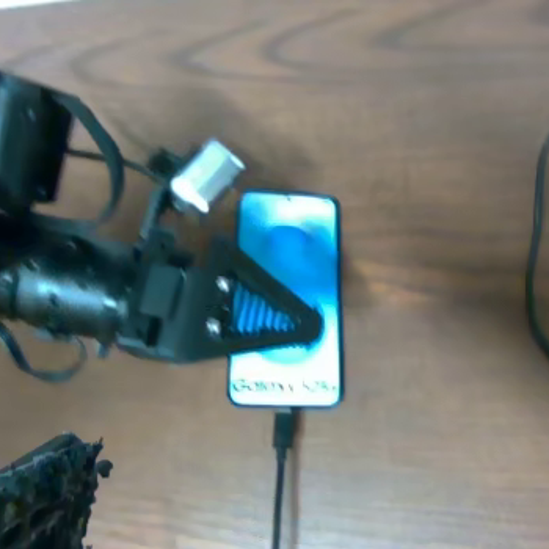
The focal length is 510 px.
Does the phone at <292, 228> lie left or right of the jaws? left
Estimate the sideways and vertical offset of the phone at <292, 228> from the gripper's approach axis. left: 2.8 centimeters, down: 5.4 centimeters
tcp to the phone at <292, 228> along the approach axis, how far 29.8 centimeters
